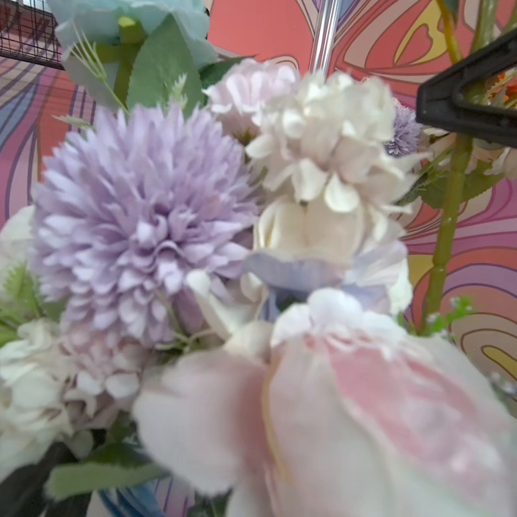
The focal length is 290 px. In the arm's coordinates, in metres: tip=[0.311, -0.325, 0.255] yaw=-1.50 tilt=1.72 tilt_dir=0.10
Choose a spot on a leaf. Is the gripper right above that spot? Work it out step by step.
Leaf: at (163, 63)
Going straight down, the gripper lands at: (231, 421)
Error right in the image ≈ -0.043 m
Error up in the image ≈ 0.060 m
Image right, in the arm's axes = (cos(yaw), sin(yaw)) = (cos(-1.50), sin(-1.50)) = (0.071, -0.997)
Image up, in the arm's axes = (-sin(yaw), cos(yaw)) = (0.997, 0.071)
Move = error right · image right + error up · image up = -0.043 · (0.071, -0.997) + 0.060 · (0.997, 0.071) = (0.057, 0.047) m
Target = tip + move = (0.311, -0.325) + (0.057, 0.047) = (0.368, -0.278) m
Length of the move = √(0.057² + 0.047²) = 0.074 m
Lined up (within 0.02 m)? 0.074 ≥ 0.02, so no
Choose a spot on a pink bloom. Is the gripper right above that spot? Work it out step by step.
Pink bloom: at (381, 433)
Going straight down, the gripper lands at: (231, 421)
Error right in the image ≈ 0.015 m
Error up in the image ≈ -0.042 m
Image right, in the arm's axes = (cos(yaw), sin(yaw)) = (cos(-1.50), sin(-1.50)) = (0.071, -0.997)
Image up, in the arm's axes = (-sin(yaw), cos(yaw)) = (0.997, 0.071)
Move = error right · image right + error up · image up = 0.015 · (0.071, -0.997) + (-0.042) · (0.997, 0.071) = (-0.041, -0.018) m
Target = tip + move = (0.311, -0.325) + (-0.041, -0.018) = (0.270, -0.343) m
Length of the move = √((-0.041)² + (-0.018)²) = 0.045 m
Lined up (within 0.02 m)? 0.045 ≥ 0.02, so no
